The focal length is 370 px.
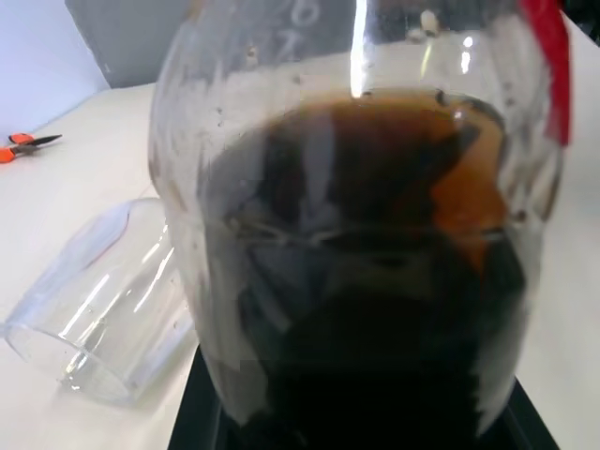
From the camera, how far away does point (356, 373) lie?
0.061 meters

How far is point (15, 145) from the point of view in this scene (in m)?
0.578

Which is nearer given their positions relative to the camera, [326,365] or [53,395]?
[326,365]

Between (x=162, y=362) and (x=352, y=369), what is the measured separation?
156mm

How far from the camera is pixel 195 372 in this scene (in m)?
0.070

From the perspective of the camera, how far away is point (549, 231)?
0.200 m

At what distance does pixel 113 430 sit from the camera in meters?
0.166

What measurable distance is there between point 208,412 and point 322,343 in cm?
2.4

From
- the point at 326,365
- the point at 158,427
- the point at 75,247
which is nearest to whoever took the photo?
the point at 326,365

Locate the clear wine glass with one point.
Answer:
(97, 309)

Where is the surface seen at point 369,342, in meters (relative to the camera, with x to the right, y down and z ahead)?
(0.013, 0.020, 0.066)

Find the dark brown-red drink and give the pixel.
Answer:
(375,282)

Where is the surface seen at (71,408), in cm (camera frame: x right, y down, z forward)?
(-11.1, 8.9, 18.0)

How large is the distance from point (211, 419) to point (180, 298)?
0.159 metres

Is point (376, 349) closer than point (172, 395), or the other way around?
point (376, 349)

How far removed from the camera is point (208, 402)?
2.57 inches

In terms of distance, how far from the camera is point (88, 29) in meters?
0.716

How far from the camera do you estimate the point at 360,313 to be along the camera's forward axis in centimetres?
7.7
